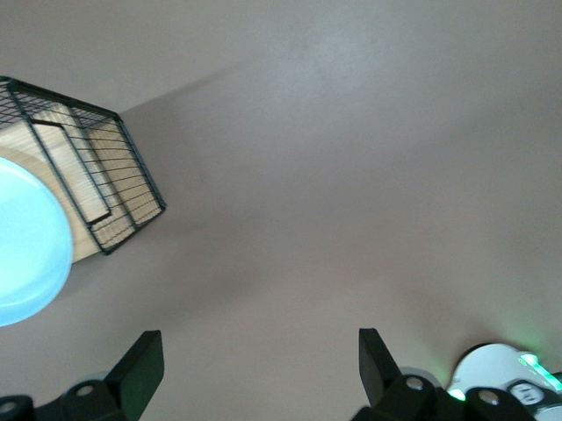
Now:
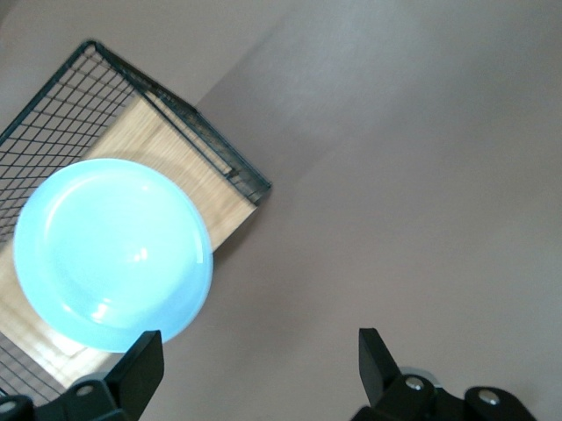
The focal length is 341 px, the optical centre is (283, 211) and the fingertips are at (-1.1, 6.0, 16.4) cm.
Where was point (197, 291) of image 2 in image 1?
[48, 290]
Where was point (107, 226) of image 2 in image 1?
out of view
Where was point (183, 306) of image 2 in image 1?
[25, 302]
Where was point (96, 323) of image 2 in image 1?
out of view
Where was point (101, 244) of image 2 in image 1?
out of view
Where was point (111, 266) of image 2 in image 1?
out of view
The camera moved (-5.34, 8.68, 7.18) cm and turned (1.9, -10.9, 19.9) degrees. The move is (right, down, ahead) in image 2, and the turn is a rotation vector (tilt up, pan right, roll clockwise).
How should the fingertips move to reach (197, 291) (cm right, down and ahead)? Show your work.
Same point in image 1: (48, 290)
Lens distortion: small
Without the rotation = (48, 290) rotated by (-1.9, 10.9, -19.9) degrees = (168, 353)
Shift in y = 353 − 291 = 62 px
Pixels from centre = 353 − 211 = 142 px
Depth = (focal length × move down − pixels from centre × move ahead) ÷ shift = (341 × 8.68 − 142 × 7.18) ÷ 62 = (2959.88 − 1019.56) ÷ 62 = 1940.32 ÷ 62 = 31.3 cm
Right of the camera = (x − centre x) × depth ÷ focal length = (197 − 283) × 31.3 ÷ 341 = -7.9 cm
Down from the camera = (y − centre y) × depth ÷ focal length = (291 − 211) × 31.3 ÷ 341 = 7.3 cm
From the fingertips = (right, down, depth) − fingertips = (-7.9, 7.3, 31.3) − (-1.1, 6.0, 16.4) = (-6.8, 1.3, 14.9) cm
If I closed now, would that point be between the fingertips? no
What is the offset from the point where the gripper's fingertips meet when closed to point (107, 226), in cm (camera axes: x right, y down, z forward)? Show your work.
Same point in image 1: out of view, so can't triangulate
Depth ≈ 32.3 cm
Right of the camera = (x − centre x) × depth ÷ focal length = (107 − 283) × 32.3 ÷ 341 = -16.7 cm
Down from the camera = (y − centre y) × depth ÷ focal length = (226 − 211) × 32.3 ÷ 341 = 1.4 cm
From the fingertips = (right, down, depth) − fingertips = (-16.7, 1.4, 32.3) − (-1.1, 6.0, 16.4) = (-15.6, -4.6, 15.9) cm
If I closed now, would that point be between the fingertips? no
